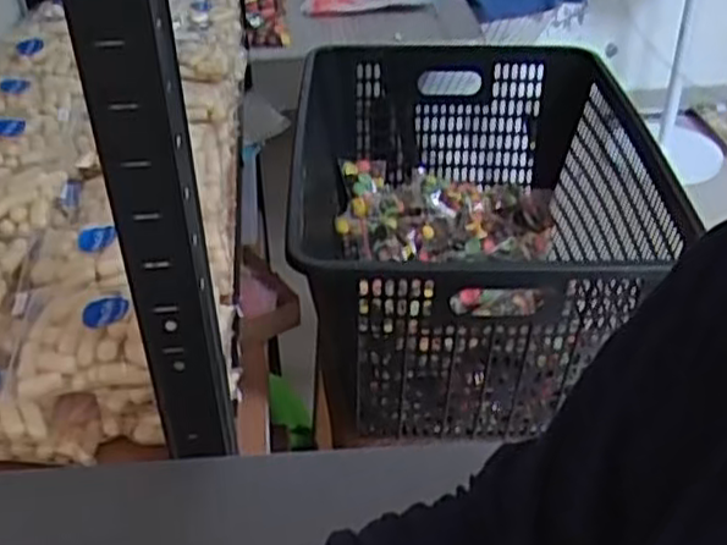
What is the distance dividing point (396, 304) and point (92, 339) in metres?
0.405

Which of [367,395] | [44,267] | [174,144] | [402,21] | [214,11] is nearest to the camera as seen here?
[174,144]

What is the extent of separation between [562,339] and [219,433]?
0.483m

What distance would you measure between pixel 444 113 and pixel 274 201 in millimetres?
318

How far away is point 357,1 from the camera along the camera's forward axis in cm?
148.4

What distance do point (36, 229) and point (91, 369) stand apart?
7.28 inches

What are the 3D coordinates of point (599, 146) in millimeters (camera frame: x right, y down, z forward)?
(345, -185, 1237)

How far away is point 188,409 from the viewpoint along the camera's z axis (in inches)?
19.92

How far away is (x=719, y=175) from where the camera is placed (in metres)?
2.716

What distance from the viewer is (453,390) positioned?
3.203ft

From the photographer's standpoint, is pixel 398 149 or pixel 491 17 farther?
pixel 491 17

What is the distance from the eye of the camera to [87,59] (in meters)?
0.360

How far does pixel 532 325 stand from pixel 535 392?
132mm

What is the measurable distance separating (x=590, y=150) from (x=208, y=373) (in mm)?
910

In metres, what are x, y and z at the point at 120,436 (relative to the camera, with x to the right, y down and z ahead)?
(-0.157, 0.106, 0.543)

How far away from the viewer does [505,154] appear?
1374 mm

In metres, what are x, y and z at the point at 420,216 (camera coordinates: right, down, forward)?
(0.087, -0.085, 1.283)

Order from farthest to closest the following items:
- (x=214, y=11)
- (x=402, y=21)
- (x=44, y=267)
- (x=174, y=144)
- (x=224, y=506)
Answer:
(x=402, y=21)
(x=214, y=11)
(x=44, y=267)
(x=224, y=506)
(x=174, y=144)

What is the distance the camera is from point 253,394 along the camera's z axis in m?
1.106

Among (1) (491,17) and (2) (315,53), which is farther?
(1) (491,17)

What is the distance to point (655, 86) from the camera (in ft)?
8.893

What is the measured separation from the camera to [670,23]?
8.338 ft

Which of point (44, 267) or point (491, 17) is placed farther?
point (491, 17)
